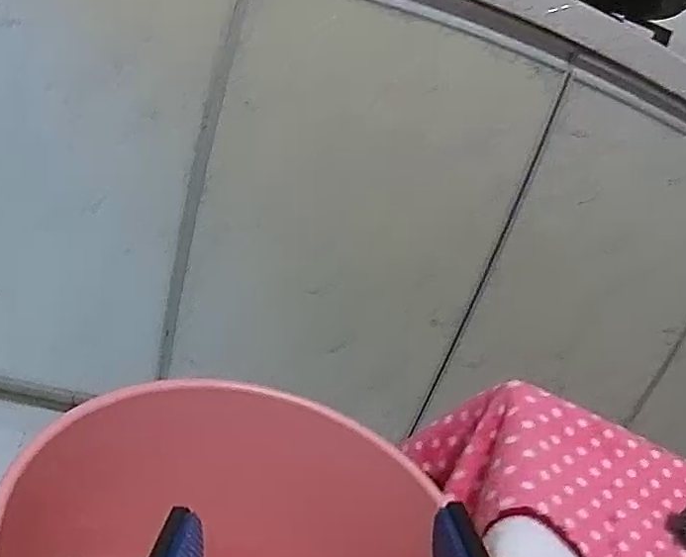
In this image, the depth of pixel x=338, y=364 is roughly 34.1 inches.
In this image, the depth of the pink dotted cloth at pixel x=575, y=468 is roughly 14.1 inches.
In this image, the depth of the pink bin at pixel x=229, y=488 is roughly 13.6 inches.
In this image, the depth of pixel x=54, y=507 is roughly 10.2 inches.
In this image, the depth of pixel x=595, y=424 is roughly 15.7 inches.
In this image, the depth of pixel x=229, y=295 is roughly 31.3 inches.
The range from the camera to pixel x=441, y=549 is 4.3 inches.
